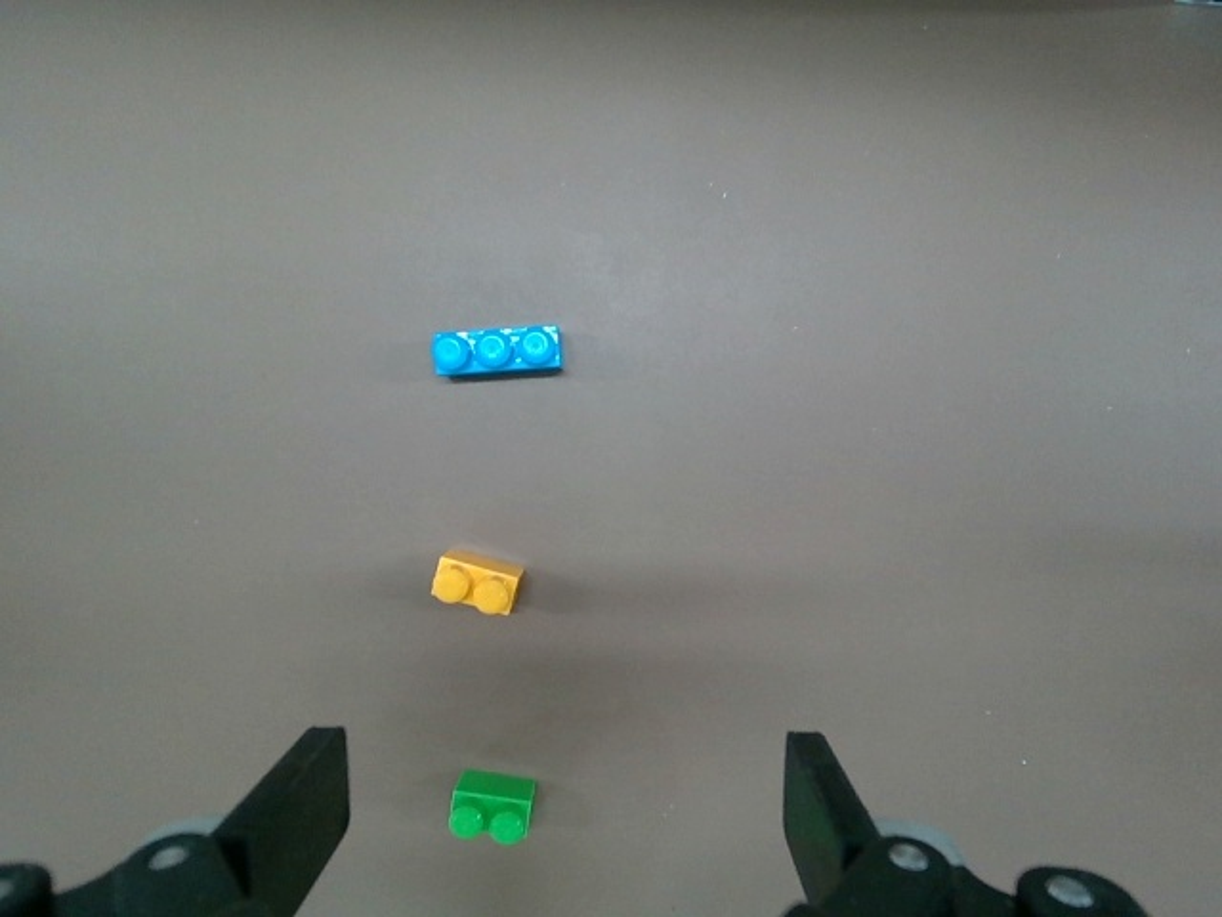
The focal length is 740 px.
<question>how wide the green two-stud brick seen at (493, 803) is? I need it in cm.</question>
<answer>I'd put it at 6.3 centimeters.</answer>
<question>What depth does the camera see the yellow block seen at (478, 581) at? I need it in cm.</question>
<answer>About 56.4 centimeters from the camera.</answer>
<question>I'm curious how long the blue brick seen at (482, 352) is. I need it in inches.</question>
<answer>Looks like 3.6 inches.</answer>
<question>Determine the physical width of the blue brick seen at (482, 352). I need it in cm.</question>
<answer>The blue brick seen at (482, 352): about 3.4 centimeters.</answer>
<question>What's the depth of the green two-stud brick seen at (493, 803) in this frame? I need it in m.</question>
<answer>I'd say 0.580 meters.</answer>
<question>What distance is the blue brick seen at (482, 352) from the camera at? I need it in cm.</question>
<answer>About 54.3 centimeters.</answer>
